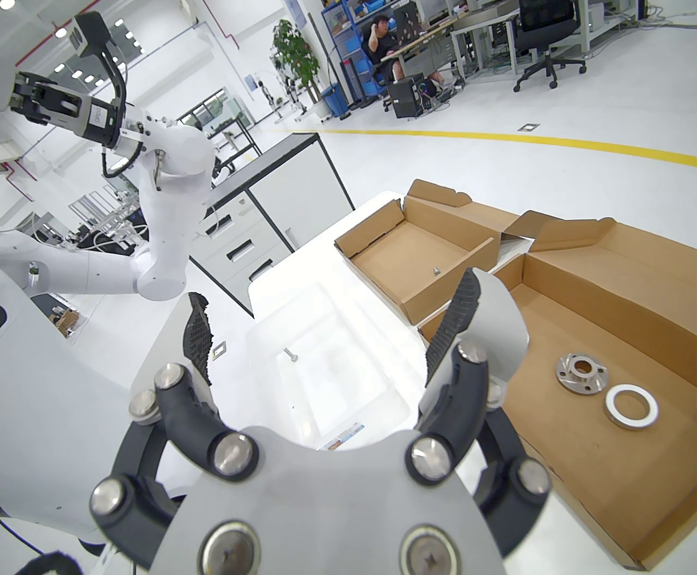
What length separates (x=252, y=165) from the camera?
46.48 inches

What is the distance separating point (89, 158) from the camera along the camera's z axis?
15.319ft

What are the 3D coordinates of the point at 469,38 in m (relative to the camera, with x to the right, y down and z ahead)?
(1.896, -3.306, 3.366)

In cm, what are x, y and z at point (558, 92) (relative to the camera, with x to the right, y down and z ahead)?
(208.8, -170.0, 218.6)

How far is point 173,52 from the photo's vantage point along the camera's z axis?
14.334 feet

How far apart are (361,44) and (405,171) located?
9.354 ft

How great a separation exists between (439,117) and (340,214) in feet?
8.821

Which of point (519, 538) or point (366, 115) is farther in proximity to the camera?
point (366, 115)

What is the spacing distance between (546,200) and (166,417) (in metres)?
1.970

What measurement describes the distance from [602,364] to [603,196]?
5.172ft

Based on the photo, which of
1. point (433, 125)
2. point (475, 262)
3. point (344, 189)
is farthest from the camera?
point (433, 125)

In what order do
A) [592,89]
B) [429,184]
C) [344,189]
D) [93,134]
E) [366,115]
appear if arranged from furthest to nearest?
[366,115], [592,89], [344,189], [429,184], [93,134]

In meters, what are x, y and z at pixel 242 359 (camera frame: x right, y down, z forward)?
(-0.629, 0.567, 1.767)

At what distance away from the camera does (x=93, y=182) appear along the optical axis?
15.862 ft

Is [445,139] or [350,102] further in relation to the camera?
[350,102]

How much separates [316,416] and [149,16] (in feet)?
21.871

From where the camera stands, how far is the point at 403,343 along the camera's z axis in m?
0.476

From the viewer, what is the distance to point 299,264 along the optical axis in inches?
33.36

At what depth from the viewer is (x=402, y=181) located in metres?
2.389

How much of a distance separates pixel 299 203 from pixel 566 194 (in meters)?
1.540

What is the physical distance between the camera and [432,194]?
2.458 feet

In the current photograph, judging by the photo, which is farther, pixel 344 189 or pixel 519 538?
pixel 344 189

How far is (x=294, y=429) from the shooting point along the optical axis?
45.8cm
